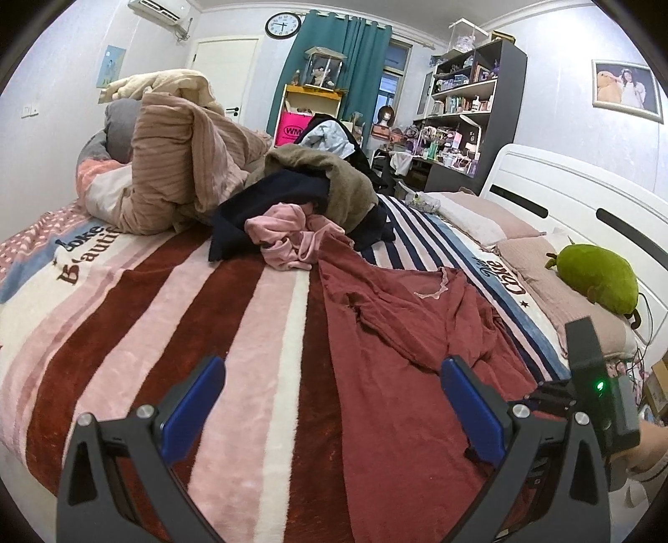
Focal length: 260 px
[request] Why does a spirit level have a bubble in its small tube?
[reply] The bubble settles between the marks when the surface is level.
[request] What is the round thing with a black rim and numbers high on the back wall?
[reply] A wall clock
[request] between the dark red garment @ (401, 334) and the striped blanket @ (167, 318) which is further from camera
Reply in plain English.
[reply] Of the dark red garment @ (401, 334) and the striped blanket @ (167, 318), the one sitting further away is the dark red garment.
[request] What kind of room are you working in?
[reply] You are in a bedroom, in front of a large bed.
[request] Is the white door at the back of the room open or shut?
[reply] The white door is shut.
